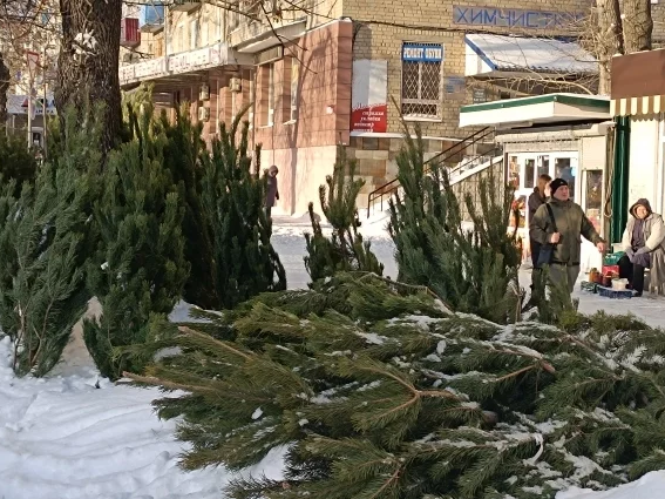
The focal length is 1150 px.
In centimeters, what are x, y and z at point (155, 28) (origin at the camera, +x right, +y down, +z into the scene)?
(-768, -956, 4994)

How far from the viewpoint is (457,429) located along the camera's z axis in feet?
13.2

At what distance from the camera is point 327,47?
98.4 feet

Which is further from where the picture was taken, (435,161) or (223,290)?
(223,290)

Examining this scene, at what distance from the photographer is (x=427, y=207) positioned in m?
6.38

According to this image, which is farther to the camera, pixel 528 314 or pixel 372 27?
pixel 372 27

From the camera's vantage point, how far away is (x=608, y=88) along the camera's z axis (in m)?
20.6

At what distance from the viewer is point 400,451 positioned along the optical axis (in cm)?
394

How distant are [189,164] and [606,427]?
504 centimetres

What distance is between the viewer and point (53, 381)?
7.55 meters

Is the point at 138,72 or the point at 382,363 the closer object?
the point at 382,363

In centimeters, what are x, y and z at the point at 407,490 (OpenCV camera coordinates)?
(25, 81, 390)

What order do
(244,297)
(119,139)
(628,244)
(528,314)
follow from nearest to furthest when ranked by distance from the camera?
(528,314), (244,297), (119,139), (628,244)

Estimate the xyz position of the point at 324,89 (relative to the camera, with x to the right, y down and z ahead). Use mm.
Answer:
(-218, -4242, 30671)

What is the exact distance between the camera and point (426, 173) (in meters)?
6.62

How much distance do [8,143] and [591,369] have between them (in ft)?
29.4

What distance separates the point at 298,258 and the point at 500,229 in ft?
41.2

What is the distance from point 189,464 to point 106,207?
3.62 metres

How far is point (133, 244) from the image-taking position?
743cm

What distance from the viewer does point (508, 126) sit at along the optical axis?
20.2 metres

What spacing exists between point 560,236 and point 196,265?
4.41 metres

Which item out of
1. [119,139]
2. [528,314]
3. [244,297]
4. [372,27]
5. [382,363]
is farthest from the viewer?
[372,27]

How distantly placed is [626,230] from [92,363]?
9931 millimetres
